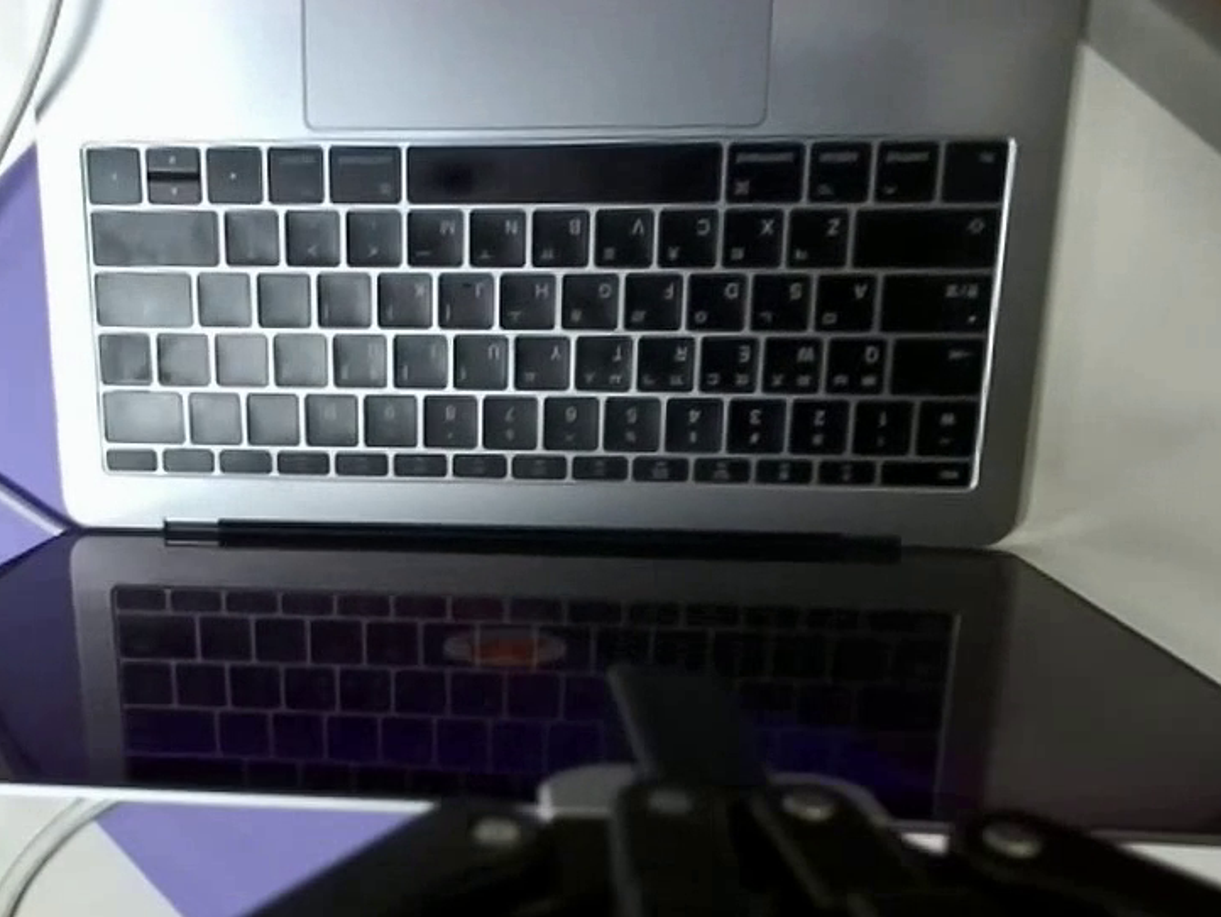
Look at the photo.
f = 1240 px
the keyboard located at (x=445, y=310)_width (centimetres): 10.0
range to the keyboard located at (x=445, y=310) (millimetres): 382
